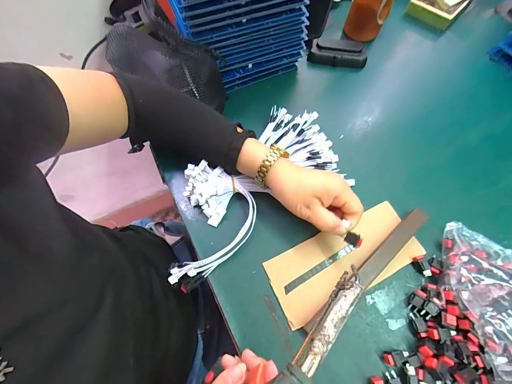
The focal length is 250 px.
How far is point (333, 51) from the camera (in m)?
0.447
